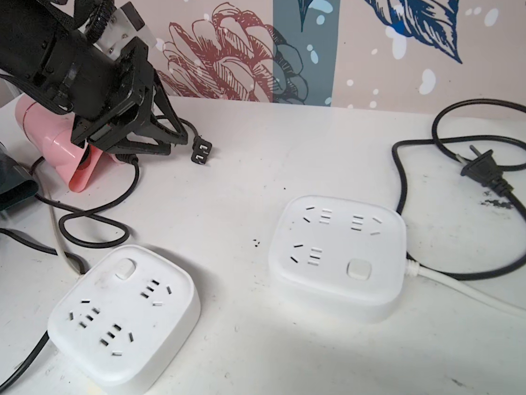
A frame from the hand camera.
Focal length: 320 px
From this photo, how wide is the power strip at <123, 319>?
10.0 centimeters

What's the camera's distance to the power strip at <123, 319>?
23.6 centimeters

